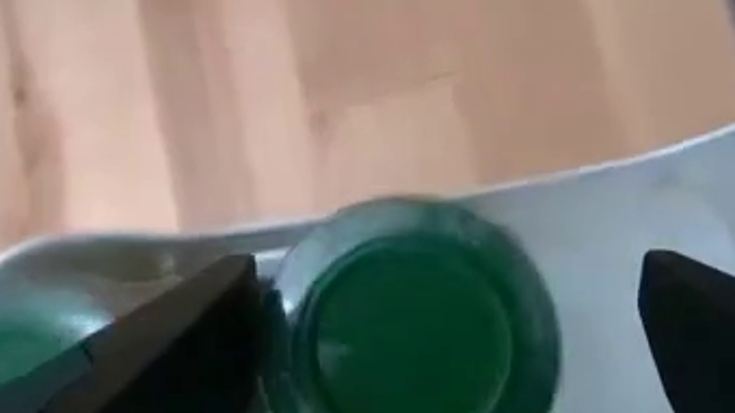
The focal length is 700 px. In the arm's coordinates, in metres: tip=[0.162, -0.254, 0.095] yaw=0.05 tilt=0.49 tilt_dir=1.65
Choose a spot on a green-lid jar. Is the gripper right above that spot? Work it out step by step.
Green-lid jar: pixel (411, 344)
Spot straight below the gripper: (442, 289)
Error right in the picture ≈ -0.005 m
Error up in the picture ≈ -0.007 m
Picture right, in the arm's axes = (cos(yaw), sin(yaw)) = (cos(0.05), sin(0.05)) = (0.999, 0.050)
Picture up, in the arm's axes = (-sin(yaw), cos(yaw)) = (-0.050, 0.999)
Move = error right × picture right + error up × picture up = -0.005 × (0.999, 0.050) + (-0.007) × (-0.050, 0.999) = (-0.005, -0.007) m
New position = tip + move = (0.162, -0.254) + (-0.005, -0.007) = (0.157, -0.261) m
Length of the move = √((-0.005)² + (-0.007)²) = 0.009 m
Lined up (within 0.02 m)? 0.009 < 0.02, so yes
